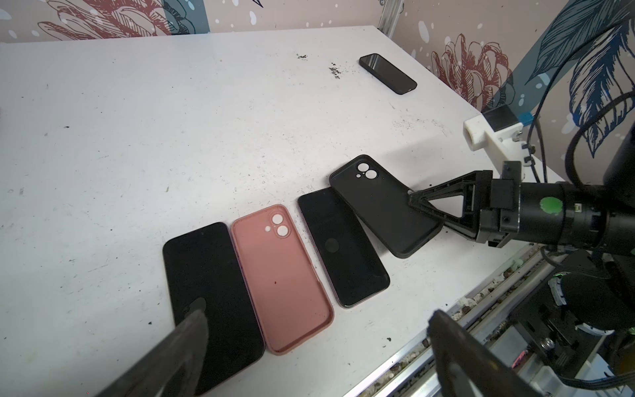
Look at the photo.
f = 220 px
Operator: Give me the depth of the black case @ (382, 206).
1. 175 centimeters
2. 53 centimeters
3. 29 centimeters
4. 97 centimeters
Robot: 3
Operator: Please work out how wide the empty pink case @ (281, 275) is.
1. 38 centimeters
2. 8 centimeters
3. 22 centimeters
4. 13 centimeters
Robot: 2
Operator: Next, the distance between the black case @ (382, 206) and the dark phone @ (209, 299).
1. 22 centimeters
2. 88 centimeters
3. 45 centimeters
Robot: 1
